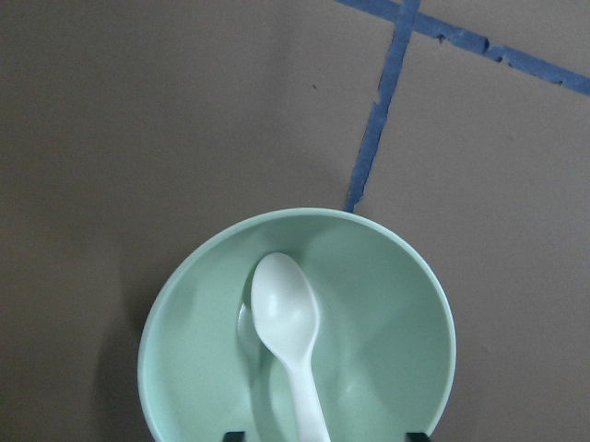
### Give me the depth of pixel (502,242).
252mm

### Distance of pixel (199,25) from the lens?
210mm

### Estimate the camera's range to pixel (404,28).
227mm

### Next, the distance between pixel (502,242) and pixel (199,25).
205mm

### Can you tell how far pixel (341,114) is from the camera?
227mm

